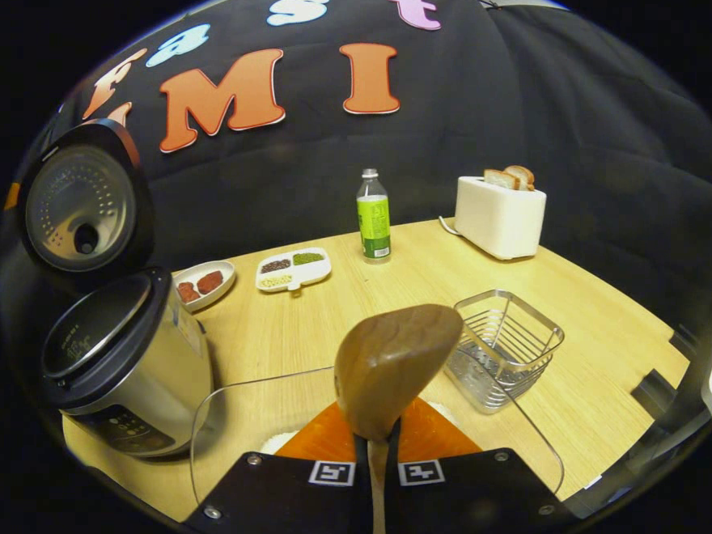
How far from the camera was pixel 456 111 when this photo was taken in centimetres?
58.2

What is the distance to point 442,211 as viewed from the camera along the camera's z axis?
0.739 m

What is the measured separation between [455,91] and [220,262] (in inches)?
32.81

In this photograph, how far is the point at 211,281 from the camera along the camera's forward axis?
51.2cm

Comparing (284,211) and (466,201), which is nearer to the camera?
(466,201)

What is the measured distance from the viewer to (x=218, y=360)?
1.010 ft

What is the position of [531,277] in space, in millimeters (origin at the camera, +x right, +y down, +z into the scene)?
(308, 19, 382)

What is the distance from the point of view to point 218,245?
2.190ft

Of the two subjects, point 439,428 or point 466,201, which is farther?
point 466,201

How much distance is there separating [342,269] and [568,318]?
1.353 ft

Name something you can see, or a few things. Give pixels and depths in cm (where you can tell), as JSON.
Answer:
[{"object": "green-labelled plastic bottle", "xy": [373, 216], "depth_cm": 45.7}, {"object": "pale wood-grain table", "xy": [583, 386]}, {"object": "white boxy toaster", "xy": [500, 216], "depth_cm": 41.0}, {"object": "round rice cooker", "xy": [122, 362]}]

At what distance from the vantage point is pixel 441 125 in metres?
0.602

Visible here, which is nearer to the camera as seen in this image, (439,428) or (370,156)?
(439,428)

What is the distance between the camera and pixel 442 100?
0.561m

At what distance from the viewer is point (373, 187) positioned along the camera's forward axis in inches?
17.48

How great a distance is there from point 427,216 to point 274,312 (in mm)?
547

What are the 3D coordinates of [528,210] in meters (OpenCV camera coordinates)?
(0.311, -0.121, 0.385)

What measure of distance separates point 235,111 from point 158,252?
509mm
